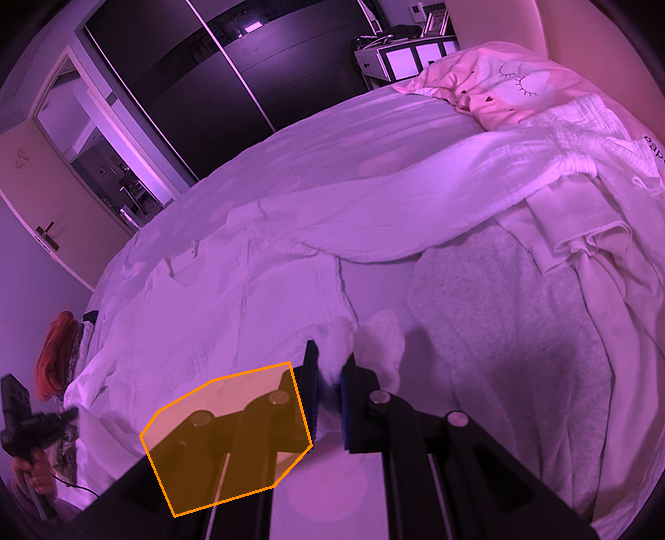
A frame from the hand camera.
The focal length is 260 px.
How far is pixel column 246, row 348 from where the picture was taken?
26.1 centimeters

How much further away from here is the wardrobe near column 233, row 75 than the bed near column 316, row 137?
60.2 centimeters

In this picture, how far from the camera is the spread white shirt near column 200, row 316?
32.7 centimeters

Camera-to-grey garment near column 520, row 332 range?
14.6 centimeters

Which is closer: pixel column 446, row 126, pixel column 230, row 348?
pixel column 230, row 348

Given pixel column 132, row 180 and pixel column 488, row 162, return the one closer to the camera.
pixel column 488, row 162

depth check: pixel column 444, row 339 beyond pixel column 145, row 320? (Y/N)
N

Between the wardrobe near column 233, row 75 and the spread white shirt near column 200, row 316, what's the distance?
166.8 centimeters

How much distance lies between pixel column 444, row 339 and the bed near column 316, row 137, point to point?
56.2 centimeters

